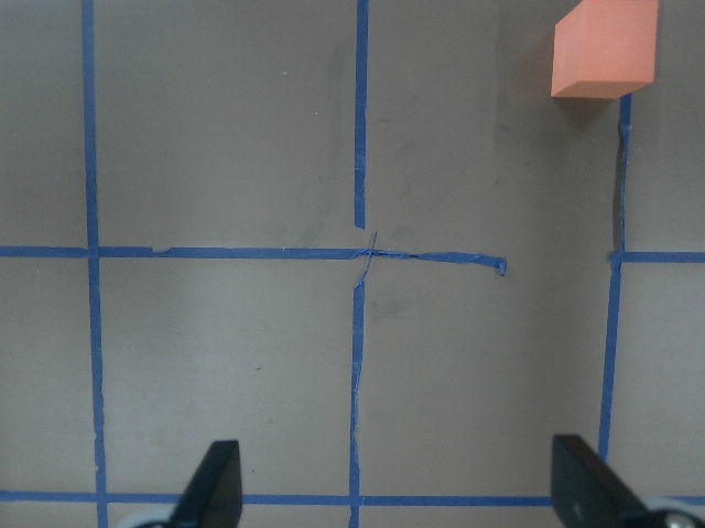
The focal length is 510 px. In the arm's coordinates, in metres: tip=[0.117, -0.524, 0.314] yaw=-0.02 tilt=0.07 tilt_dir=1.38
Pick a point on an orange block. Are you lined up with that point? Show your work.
Orange block: pixel (606, 37)
Going straight down, the gripper lands at: (366, 315)
Gap right in the picture ~ 0.192 m
Gap up in the picture ~ 0.223 m
Picture right, in the arm's axes = (cos(yaw), sin(yaw)) = (cos(-0.02), sin(-0.02)) = (1.000, -0.020)
Picture up, in the arm's axes = (-sin(yaw), cos(yaw)) = (0.020, 1.000)
Move = gap right * picture right + gap up * picture up = 0.192 * (1.000, -0.020) + 0.223 * (0.020, 1.000) = (0.196, 0.219) m
New position = tip + move = (0.117, -0.524) + (0.196, 0.219) = (0.313, -0.305) m
Length of the move = sqrt(0.196**2 + 0.219**2) = 0.294 m
Lined up (within 0.02 m)? 0.294 >= 0.02, so no
